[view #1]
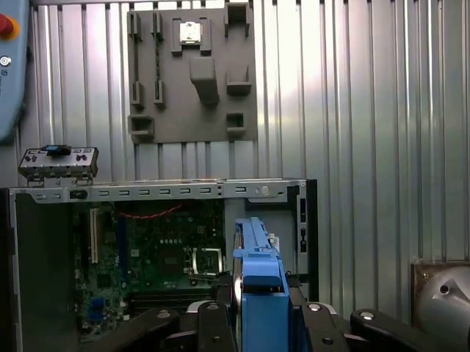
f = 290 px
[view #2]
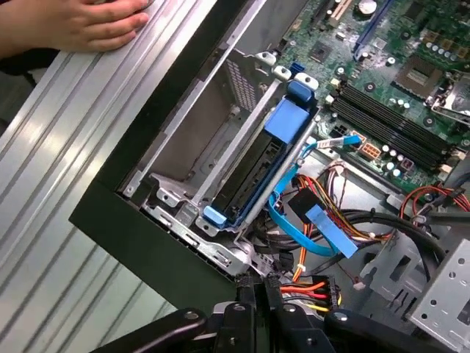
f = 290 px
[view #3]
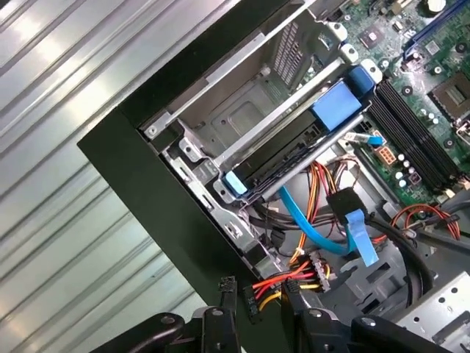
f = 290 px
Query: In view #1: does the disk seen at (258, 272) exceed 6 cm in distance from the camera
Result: yes
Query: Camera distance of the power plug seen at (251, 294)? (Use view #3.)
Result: Roughly 16.4 cm from the viewpoint.
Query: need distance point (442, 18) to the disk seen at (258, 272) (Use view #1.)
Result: Around 57.8 cm.
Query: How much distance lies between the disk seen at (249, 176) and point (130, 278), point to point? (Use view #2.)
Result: Straight line: 25.7 cm.
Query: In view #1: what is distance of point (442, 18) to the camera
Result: It's roughly 48.2 cm from the lens.
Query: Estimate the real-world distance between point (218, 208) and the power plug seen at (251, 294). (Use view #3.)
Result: I'd say 5.3 cm.
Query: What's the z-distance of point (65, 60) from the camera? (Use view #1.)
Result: Close to 47.5 cm.
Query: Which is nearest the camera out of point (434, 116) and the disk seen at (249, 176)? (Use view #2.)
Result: Looks like the disk seen at (249, 176).
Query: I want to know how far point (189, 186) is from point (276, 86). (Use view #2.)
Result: They're about 14.7 cm apart.
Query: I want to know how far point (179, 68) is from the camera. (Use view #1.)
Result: 47.0 cm or so.
